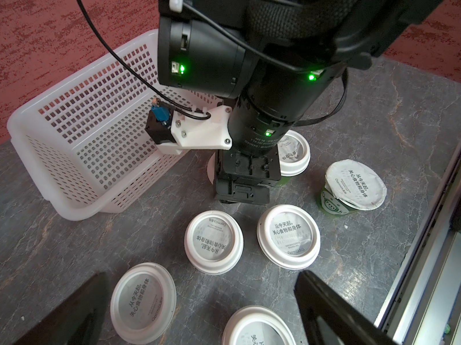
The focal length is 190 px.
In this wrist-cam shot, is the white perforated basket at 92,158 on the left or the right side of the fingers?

My answer: left.

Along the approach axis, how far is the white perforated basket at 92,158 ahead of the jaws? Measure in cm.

Approximately 30.1 centimeters.

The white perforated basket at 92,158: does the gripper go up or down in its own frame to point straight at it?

Move down.

